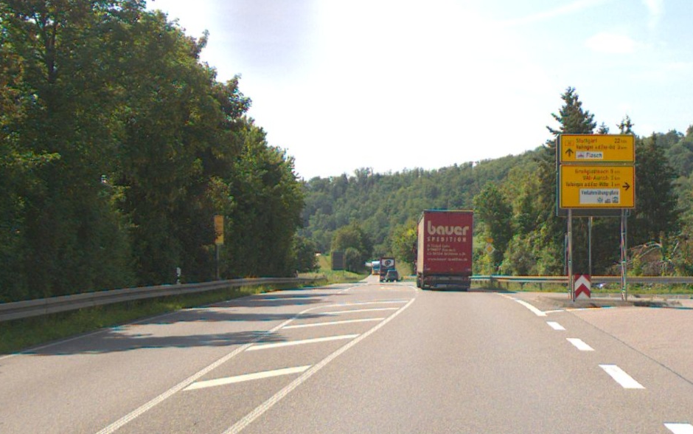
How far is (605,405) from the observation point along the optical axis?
11858 mm

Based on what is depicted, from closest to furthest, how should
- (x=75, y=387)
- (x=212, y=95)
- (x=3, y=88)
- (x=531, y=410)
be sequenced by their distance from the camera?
(x=531, y=410) → (x=75, y=387) → (x=3, y=88) → (x=212, y=95)

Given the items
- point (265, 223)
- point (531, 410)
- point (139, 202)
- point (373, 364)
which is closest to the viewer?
point (531, 410)

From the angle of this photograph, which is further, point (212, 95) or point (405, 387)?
point (212, 95)

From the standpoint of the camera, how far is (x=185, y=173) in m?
44.5

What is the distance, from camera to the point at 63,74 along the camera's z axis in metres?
35.4

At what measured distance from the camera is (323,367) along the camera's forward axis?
51.9 feet

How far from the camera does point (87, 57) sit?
3346 cm

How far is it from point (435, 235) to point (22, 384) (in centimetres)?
4563

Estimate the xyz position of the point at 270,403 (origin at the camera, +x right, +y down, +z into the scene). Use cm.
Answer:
(-76, 180, 1220)

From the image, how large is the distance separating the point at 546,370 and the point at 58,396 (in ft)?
20.3

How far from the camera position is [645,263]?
66.0 m

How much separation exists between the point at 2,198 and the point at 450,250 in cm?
3424

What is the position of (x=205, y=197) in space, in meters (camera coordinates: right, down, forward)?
(-6.68, -0.89, 57.99)

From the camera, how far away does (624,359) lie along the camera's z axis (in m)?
17.4

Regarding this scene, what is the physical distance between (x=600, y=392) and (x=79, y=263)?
22.7 m

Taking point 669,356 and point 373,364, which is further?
point 669,356

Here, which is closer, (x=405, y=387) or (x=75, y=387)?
(x=405, y=387)

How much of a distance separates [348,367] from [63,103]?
2025 cm

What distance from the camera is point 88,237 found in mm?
36590

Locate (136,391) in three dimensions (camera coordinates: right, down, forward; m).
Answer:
(-2.37, 1.89, 13.82)

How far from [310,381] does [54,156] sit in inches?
876

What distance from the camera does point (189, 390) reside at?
45.0ft
